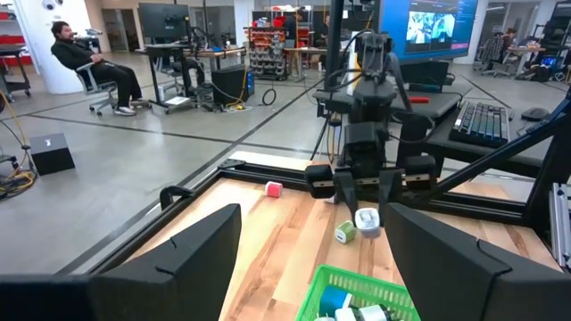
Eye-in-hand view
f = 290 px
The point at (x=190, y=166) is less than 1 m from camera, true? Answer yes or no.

no

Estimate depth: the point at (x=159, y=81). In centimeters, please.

514.1 cm

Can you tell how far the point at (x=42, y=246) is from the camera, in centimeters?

180.0 cm

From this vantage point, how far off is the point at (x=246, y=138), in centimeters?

351.4 cm

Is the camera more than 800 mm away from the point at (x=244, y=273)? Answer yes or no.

no

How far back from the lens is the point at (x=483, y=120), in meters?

0.945 m

